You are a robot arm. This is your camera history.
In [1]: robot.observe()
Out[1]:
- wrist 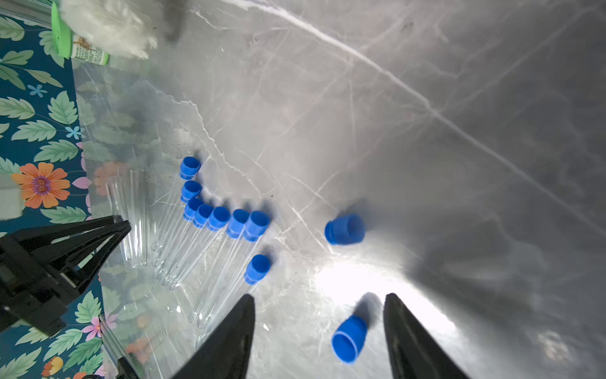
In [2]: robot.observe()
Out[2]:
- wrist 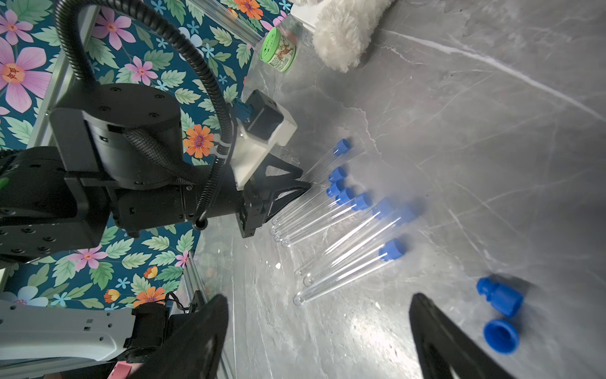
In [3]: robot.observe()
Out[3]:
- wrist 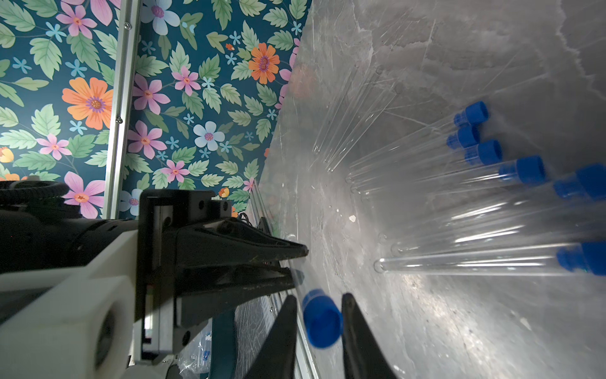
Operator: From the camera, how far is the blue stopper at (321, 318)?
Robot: 8.6cm
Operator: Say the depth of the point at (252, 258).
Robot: 13.8cm
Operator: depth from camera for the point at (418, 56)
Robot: 23.3cm
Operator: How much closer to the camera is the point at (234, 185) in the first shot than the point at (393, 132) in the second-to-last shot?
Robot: 4.2cm
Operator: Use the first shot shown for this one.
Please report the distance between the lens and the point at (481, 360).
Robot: 9.2cm
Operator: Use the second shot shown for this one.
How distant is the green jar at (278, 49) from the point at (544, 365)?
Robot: 51.6cm
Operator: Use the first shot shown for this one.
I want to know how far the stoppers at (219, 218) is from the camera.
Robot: 18.2cm
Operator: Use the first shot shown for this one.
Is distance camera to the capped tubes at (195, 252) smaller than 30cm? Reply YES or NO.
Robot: YES
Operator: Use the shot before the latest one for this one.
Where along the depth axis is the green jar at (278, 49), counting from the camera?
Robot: 43.6cm
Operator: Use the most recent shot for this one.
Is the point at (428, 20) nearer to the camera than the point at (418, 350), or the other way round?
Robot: The point at (418, 350)
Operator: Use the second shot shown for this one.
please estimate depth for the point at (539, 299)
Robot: 12.4cm
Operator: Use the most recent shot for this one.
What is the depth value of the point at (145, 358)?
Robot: 13.3cm
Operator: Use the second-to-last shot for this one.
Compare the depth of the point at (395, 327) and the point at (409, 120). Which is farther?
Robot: The point at (409, 120)
